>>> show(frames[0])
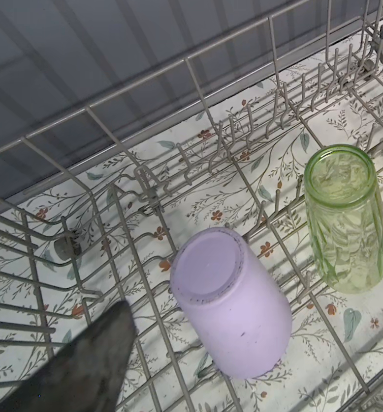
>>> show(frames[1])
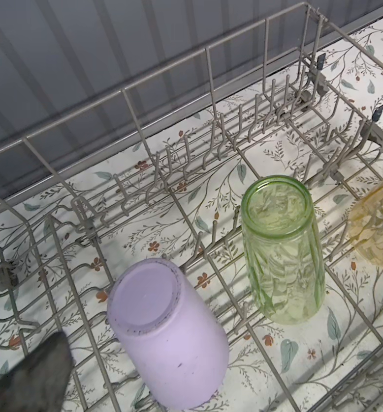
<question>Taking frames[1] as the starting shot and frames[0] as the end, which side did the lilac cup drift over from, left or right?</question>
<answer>left</answer>
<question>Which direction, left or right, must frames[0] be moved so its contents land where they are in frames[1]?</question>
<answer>left</answer>
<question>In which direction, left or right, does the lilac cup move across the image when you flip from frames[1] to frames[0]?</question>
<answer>right</answer>
